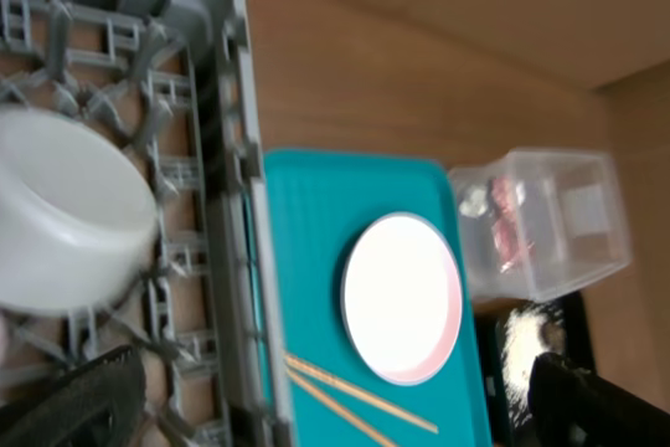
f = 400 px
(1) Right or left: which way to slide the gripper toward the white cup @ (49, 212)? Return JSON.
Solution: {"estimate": "left"}
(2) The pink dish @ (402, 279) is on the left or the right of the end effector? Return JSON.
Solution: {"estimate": "right"}
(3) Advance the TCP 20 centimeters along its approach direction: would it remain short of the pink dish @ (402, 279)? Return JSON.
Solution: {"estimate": true}
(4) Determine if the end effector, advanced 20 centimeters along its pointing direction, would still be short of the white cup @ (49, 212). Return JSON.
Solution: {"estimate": false}
